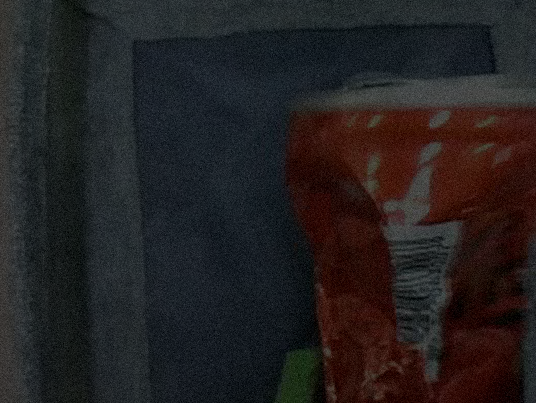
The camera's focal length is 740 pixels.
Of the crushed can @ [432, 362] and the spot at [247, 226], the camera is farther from the spot at [247, 226].
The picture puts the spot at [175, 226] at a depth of 31.6cm.
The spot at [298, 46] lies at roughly 32.4cm from the camera.
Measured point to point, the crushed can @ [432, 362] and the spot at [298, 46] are 22.8cm apart.
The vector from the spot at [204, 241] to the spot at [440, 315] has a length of 20.5cm.
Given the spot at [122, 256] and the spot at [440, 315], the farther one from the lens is the spot at [122, 256].
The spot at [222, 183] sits 31.8cm from the camera.
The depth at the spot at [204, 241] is 31.6cm.
